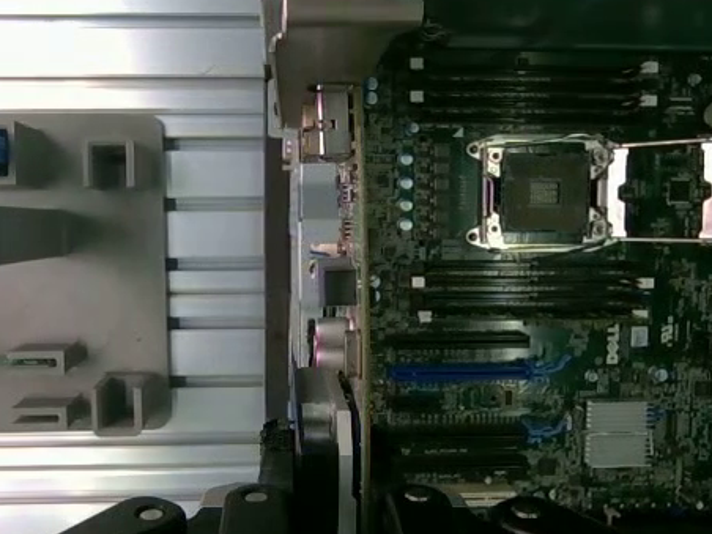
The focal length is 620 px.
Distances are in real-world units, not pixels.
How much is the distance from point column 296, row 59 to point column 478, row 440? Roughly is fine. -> 341 mm
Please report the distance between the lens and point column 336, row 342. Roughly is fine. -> 154 mm
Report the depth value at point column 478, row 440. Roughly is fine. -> 417 mm
